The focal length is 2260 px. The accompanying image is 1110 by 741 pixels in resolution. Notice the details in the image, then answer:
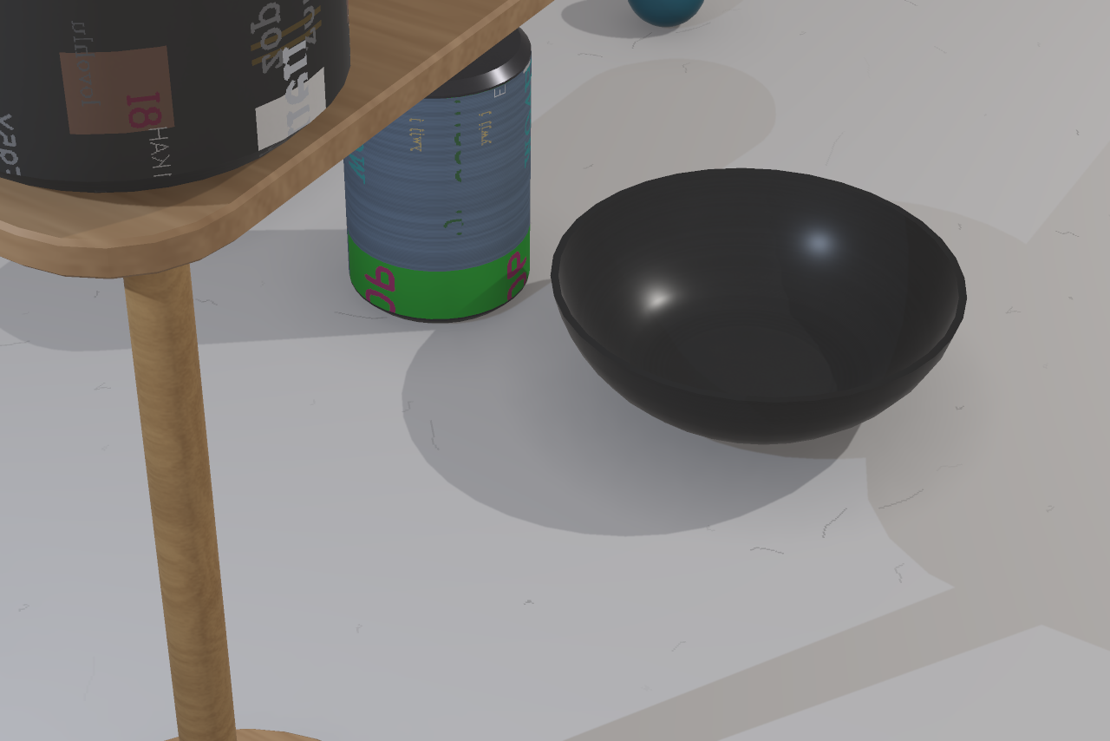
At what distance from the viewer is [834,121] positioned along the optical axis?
1.04 m

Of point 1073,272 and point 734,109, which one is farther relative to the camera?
point 734,109

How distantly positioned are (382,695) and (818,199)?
0.955 ft

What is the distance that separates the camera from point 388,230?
2.885ft

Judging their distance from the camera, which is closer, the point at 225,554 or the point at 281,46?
the point at 281,46

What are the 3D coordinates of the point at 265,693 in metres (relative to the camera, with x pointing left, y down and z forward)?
(0.094, 0.105, 0.737)

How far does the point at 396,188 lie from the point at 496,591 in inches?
6.87

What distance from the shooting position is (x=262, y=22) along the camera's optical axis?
1.268ft

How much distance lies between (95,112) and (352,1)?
9.0 centimetres

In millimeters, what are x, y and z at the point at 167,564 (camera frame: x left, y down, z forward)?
(100, 50, 583)

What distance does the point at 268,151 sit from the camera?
407mm

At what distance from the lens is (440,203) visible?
2.843 ft

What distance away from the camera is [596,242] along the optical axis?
2.903 feet

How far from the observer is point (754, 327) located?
899 millimetres

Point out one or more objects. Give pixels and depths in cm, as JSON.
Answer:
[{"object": "bowl", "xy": [757, 301], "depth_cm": 90.8}]

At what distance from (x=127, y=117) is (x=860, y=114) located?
2.287ft

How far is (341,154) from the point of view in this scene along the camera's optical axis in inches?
16.59

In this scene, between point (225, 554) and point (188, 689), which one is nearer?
point (188, 689)
